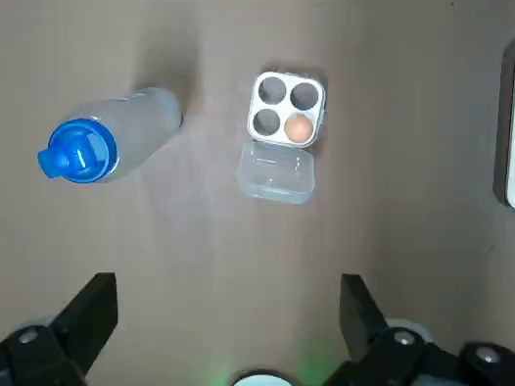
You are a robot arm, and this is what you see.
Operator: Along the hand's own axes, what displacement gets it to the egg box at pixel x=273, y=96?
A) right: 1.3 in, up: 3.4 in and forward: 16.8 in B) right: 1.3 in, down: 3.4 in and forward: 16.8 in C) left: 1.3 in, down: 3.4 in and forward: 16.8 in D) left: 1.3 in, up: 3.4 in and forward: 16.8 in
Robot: A
